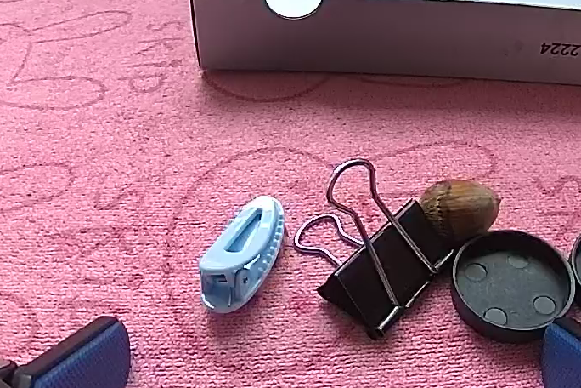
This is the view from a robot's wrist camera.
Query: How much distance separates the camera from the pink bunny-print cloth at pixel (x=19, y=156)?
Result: 20.5 cm, roughly.
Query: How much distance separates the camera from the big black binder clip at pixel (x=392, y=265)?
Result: 16.2 cm, roughly.
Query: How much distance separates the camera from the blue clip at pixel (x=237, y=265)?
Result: 15.4 cm, roughly.
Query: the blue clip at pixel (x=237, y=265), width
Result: 1.6 cm wide.
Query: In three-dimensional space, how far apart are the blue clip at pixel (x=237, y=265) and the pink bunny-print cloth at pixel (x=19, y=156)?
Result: It comes to 10.6 cm.
